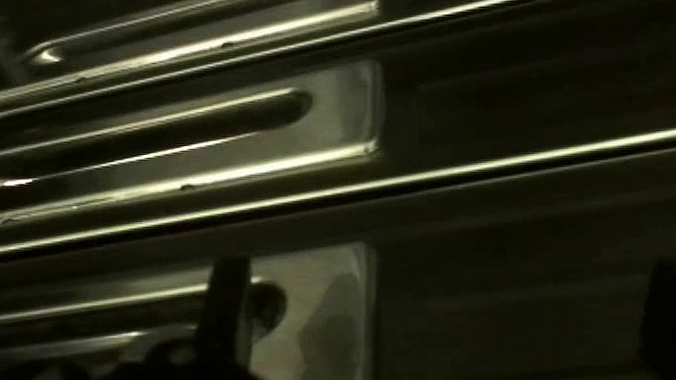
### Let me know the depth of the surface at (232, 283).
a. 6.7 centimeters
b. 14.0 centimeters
b.

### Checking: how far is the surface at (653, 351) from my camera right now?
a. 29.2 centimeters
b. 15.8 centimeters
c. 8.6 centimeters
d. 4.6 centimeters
b.

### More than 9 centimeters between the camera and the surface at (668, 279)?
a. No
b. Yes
b.

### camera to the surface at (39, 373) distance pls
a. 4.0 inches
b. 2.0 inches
a.

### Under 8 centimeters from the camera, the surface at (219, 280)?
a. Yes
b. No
b.

